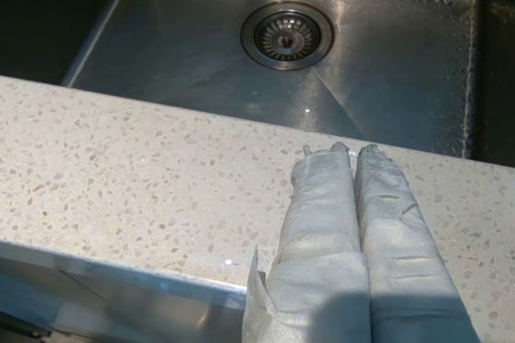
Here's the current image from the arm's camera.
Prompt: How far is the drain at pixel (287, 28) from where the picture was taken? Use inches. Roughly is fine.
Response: 24 in

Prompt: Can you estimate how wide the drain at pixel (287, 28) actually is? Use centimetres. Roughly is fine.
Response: 12 cm

